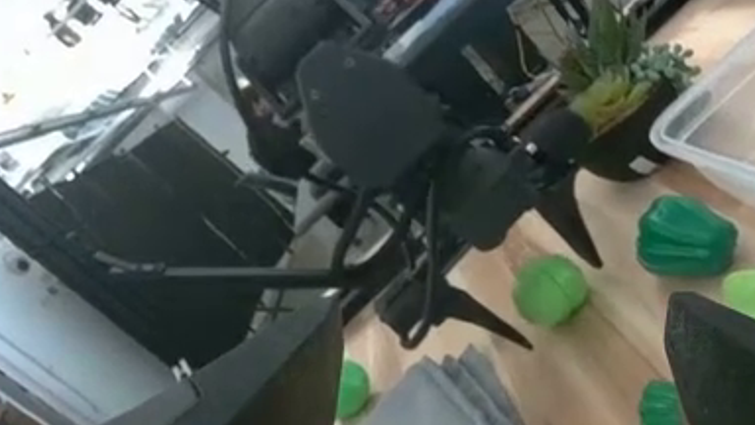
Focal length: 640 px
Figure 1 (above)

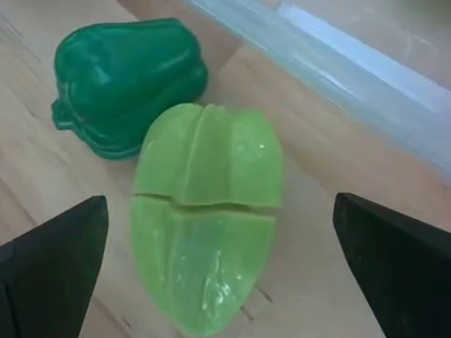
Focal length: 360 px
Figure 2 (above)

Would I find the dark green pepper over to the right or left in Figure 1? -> right
